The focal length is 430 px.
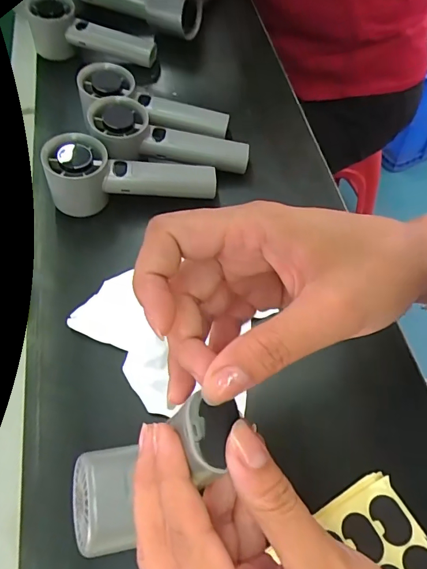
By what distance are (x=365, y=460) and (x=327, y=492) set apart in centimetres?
3.4

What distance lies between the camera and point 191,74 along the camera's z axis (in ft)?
1.898

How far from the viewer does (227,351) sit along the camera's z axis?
0.533ft

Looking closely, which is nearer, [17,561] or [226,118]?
[17,561]

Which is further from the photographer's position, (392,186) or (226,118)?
(392,186)

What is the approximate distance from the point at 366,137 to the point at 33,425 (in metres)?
0.693

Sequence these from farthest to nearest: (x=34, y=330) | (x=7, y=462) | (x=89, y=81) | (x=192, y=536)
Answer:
1. (x=89, y=81)
2. (x=34, y=330)
3. (x=7, y=462)
4. (x=192, y=536)

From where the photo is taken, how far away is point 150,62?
0.531 meters

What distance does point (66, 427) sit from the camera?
1.069 feet

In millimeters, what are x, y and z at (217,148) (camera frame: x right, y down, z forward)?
(4, -136, 423)

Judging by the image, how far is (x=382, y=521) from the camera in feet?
0.910

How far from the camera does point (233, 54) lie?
23.01 inches

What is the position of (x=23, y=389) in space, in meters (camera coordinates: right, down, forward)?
(-0.150, 0.083, 0.337)

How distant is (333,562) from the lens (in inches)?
5.80

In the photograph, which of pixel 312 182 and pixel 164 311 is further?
pixel 312 182

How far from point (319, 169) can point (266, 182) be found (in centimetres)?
5.8

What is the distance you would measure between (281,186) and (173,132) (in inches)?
4.76

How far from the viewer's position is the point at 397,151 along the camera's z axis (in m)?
1.308

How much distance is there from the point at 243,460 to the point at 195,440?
1.9cm

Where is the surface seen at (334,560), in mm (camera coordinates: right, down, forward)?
(42, 96, 148)

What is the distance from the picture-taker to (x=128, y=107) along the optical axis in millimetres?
414

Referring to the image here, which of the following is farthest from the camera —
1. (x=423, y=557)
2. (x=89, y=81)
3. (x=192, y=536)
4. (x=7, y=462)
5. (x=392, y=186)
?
(x=392, y=186)

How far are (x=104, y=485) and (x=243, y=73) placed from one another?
553mm
